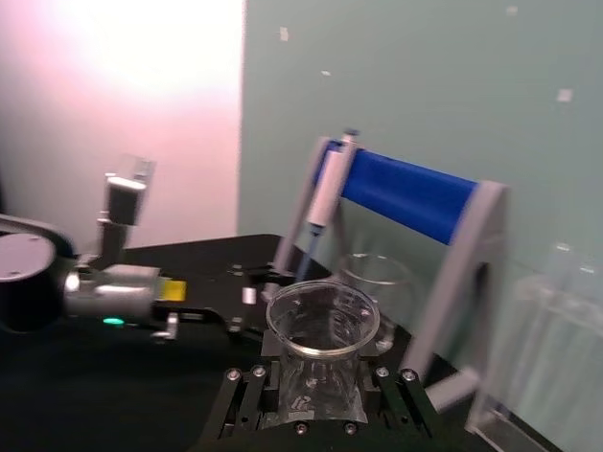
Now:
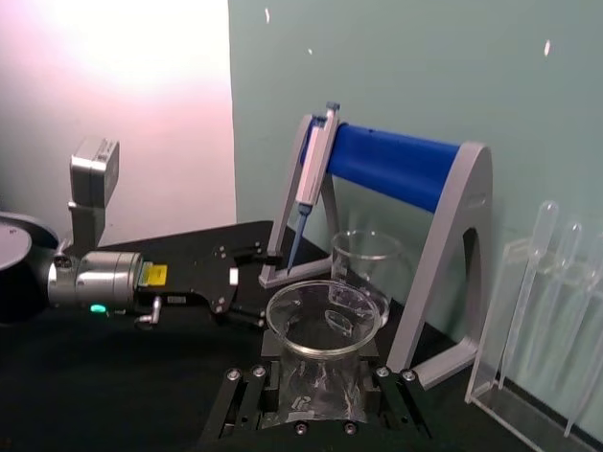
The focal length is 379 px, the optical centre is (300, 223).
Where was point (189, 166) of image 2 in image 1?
[193, 175]
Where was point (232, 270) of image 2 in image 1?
[246, 289]
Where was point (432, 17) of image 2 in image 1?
[453, 55]
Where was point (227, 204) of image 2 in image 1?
[227, 215]
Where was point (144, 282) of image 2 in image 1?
[161, 298]
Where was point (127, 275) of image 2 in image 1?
[147, 289]
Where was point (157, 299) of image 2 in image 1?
[173, 314]
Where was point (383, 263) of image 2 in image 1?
[389, 288]
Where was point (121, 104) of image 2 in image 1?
[130, 110]
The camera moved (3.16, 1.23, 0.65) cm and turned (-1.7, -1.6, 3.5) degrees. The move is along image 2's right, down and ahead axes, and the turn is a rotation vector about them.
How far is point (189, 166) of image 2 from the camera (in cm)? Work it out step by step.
In image 1: (193, 175)
Lens distortion: small
With the camera's turn undone = (193, 175) rotated by (1.7, 1.6, -3.5) degrees = (201, 170)
Parallax in x = 201 - 189 = 12 px
Pixels from centre = 201 - 300 = -99 px
Depth = (focal length × move right - pixels from centre × move ahead) / parallax = (379 × 3.16 - (-99) × 0.65) / 12 = (1197.64 - (-64.35)) / 12 = 1261.99 / 12 = 105.2 cm
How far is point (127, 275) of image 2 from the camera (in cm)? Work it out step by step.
In image 1: (147, 289)
Lens distortion: small
With the camera's turn undone = (147, 289) rotated by (1.7, 1.6, -3.5) degrees = (164, 286)
Parallax in x = 164 - 127 = 37 px
Pixels from centre = 164 - 300 = -136 px
Depth = (focal length × move right - pixels from centre × move ahead) / parallax = (379 × 3.16 - (-136) × 0.65) / 37 = (1197.64 - (-88.4)) / 37 = 1286.04 / 37 = 34.8 cm
